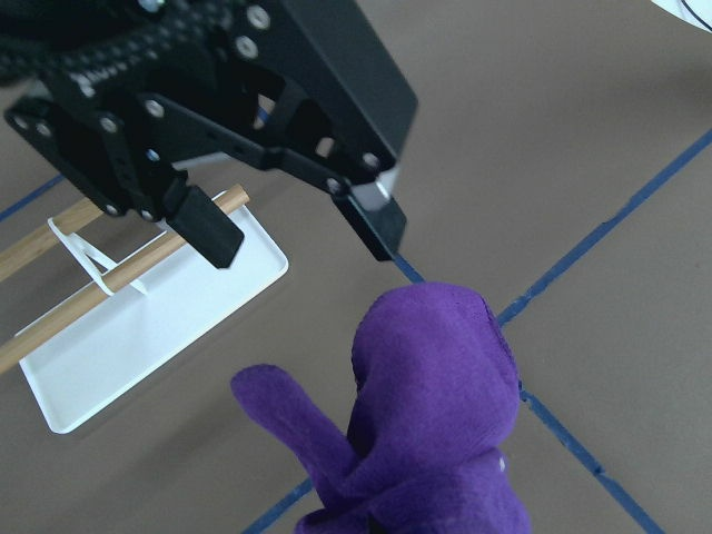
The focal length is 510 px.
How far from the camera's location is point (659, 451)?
0.384 meters

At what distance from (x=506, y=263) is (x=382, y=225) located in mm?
272

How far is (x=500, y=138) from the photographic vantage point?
505 millimetres

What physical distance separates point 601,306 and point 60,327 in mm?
420

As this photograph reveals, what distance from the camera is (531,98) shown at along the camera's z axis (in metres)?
0.519

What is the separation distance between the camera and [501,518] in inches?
6.81

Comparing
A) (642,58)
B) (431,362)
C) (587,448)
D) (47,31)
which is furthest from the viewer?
(642,58)

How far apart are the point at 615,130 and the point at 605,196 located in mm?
75

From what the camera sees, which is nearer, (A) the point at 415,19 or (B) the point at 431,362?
(B) the point at 431,362

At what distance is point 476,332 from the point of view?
204 mm

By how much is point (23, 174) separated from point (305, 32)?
1.719 feet

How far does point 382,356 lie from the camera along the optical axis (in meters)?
0.203

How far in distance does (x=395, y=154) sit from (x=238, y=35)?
0.062 metres

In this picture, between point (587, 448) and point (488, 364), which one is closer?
point (488, 364)

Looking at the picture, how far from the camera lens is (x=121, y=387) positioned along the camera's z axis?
44.3cm

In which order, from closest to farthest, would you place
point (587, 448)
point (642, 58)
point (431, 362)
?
point (431, 362), point (587, 448), point (642, 58)

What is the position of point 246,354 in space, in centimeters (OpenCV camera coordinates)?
(-9.6, 7.7, 44.4)

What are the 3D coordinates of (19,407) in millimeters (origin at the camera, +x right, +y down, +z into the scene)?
(-293, 123, 444)

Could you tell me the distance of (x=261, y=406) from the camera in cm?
19.2

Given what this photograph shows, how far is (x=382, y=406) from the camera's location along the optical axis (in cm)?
19.3

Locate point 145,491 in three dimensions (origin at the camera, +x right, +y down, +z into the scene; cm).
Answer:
(-16.8, 17.9, 40.8)

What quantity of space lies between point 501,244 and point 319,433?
316 mm
